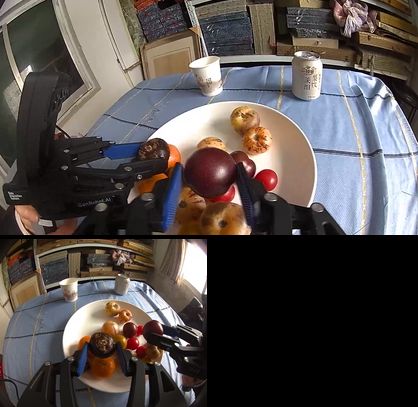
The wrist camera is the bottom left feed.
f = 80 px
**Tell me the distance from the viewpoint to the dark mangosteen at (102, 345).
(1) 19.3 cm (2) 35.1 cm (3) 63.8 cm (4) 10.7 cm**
(4) 10.7 cm

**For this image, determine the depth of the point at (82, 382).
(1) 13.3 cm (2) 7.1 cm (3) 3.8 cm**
(1) 13.3 cm

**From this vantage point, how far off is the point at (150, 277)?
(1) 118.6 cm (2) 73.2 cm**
(1) 118.6 cm

